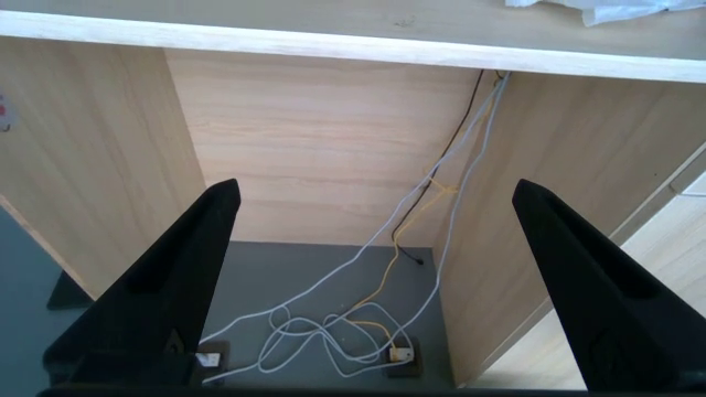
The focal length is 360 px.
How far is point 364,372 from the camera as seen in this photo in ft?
3.396

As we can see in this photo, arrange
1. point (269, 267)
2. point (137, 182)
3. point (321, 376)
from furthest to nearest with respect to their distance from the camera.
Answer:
point (269, 267)
point (321, 376)
point (137, 182)

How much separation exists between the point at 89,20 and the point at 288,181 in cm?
80.5

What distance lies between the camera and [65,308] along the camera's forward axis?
3.382 ft

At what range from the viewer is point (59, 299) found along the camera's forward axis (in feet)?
3.425

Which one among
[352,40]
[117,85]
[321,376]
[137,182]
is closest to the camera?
[352,40]

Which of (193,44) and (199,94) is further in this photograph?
(199,94)

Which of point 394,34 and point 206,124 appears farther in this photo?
point 206,124

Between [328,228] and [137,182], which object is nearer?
[137,182]

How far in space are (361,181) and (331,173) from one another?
87mm

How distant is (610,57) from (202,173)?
96.9 centimetres

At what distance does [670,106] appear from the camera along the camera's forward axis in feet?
1.415

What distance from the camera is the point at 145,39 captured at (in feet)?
0.865

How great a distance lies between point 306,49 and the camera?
0.271 metres

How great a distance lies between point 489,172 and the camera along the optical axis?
0.867 metres

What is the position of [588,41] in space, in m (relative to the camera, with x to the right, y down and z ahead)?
(0.178, -0.125, 0.284)

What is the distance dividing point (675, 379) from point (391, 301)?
1.122 m

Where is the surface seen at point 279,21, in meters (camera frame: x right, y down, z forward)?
(-0.054, -0.136, 0.274)

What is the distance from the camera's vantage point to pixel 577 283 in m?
0.097

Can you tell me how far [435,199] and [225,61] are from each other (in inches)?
26.00

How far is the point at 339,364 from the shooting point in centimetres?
104.2

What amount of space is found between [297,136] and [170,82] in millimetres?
303

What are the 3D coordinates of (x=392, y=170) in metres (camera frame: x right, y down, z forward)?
(0.104, -0.098, 1.020)
